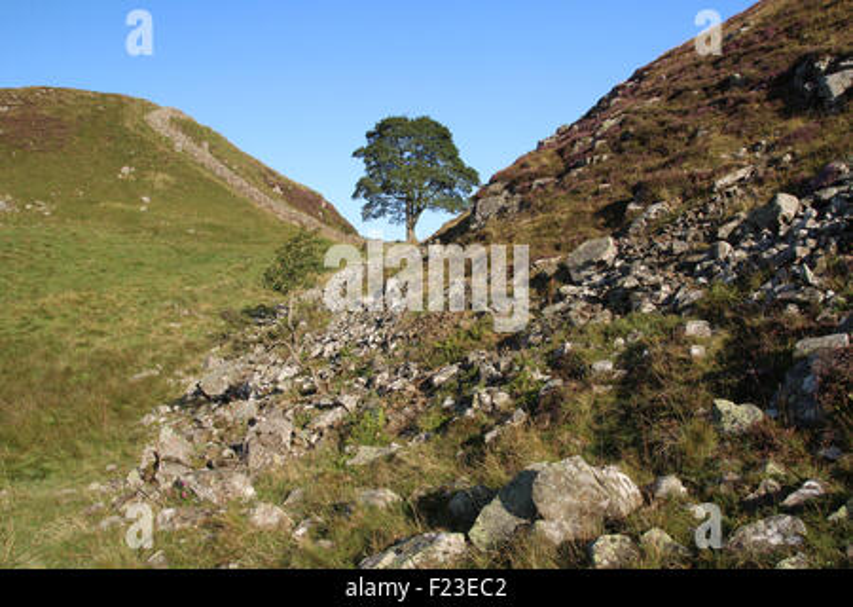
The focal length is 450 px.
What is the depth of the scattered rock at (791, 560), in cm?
356.3
